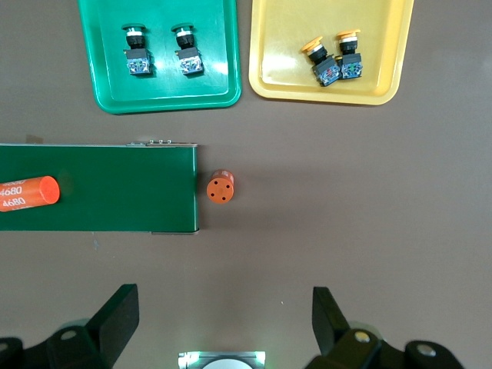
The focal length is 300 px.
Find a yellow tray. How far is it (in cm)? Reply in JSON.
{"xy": [284, 24], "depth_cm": 51.2}
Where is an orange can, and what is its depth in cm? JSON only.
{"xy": [40, 191], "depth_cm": 46.8}
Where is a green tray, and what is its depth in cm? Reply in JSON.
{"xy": [121, 92], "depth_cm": 52.9}
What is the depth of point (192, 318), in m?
0.652
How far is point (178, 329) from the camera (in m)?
0.658
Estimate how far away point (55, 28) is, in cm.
50.2
